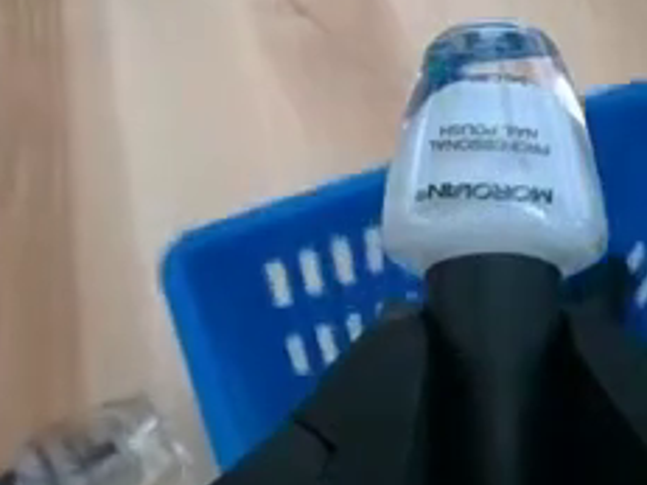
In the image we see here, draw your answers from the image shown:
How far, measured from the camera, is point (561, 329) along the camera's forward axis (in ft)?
0.31

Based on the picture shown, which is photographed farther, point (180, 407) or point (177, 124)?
point (177, 124)

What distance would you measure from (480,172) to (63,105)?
0.21 meters

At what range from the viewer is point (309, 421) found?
7.6 cm

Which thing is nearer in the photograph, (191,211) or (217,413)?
(217,413)

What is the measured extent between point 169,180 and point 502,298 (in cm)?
17.9

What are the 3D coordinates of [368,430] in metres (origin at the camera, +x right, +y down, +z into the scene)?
(0.004, 0.015, 0.074)

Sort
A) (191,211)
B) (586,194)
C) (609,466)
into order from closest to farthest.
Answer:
(609,466) → (586,194) → (191,211)

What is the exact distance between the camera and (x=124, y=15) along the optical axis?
1.004ft

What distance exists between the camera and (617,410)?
0.250ft

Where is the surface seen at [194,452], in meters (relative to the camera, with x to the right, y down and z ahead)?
(-0.029, 0.048, 0.217)

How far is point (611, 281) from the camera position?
8.13 inches

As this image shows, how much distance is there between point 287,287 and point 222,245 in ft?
0.07

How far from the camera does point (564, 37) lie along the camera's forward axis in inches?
11.03

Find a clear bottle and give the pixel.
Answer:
(85, 458)

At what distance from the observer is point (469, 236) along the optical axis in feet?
0.33

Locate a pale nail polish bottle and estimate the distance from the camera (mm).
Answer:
(488, 180), 103 mm

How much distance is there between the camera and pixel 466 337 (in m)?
0.10

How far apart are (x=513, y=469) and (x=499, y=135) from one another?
0.126 ft
